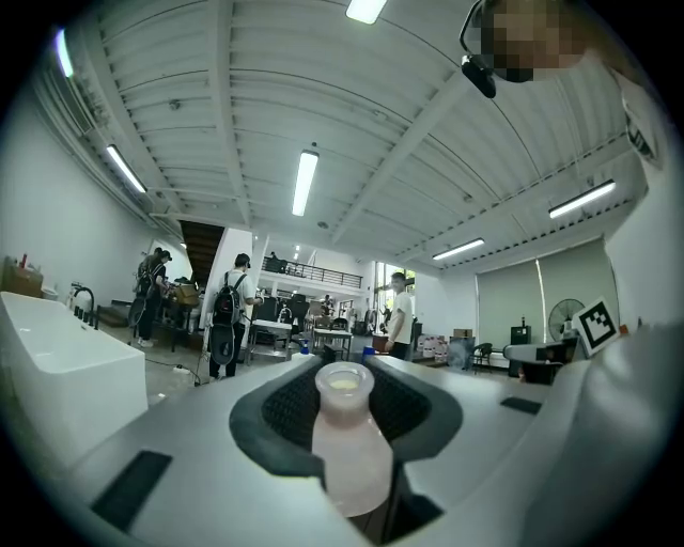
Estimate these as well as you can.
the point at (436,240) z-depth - 3375 mm
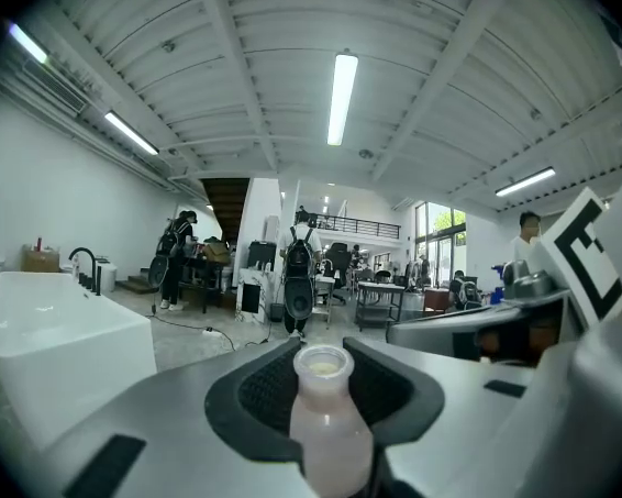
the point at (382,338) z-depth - 2329 mm
